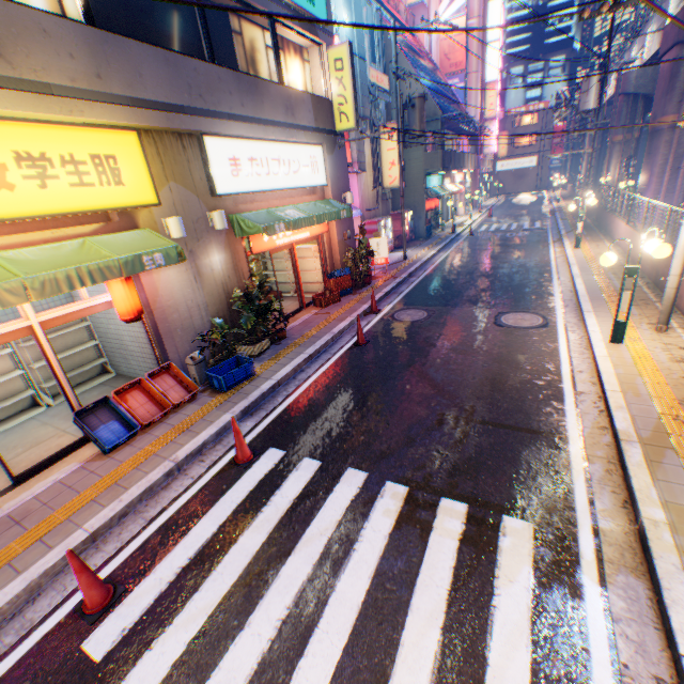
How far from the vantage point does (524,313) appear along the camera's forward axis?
1018 centimetres

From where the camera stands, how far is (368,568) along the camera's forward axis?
3.91 m

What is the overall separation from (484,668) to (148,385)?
6.97 meters

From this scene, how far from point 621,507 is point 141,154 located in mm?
9645

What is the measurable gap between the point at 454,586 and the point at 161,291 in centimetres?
742

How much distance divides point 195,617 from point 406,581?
2305 millimetres

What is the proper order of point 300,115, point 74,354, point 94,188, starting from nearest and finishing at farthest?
1. point 94,188
2. point 74,354
3. point 300,115

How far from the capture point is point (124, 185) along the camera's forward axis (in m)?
6.48

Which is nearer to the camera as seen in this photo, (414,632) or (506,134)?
(414,632)

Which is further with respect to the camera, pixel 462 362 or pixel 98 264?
pixel 462 362

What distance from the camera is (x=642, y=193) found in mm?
18359

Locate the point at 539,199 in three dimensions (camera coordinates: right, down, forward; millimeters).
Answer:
(25567, -18500, 44344)

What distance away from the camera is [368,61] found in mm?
17484

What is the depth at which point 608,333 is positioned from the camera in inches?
311

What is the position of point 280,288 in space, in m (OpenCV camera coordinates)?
(-2.71, -2.38, 15.09)

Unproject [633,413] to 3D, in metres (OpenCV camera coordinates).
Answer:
(4.60, 1.12, 5.40)

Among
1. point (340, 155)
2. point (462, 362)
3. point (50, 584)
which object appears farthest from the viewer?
point (340, 155)

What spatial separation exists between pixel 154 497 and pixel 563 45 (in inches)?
3995

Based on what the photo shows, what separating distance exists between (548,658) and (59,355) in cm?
1036

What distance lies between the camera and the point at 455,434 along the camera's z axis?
5.77 meters

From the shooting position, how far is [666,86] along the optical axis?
16156 millimetres

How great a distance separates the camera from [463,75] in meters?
35.9

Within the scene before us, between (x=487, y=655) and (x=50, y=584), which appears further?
(x=50, y=584)
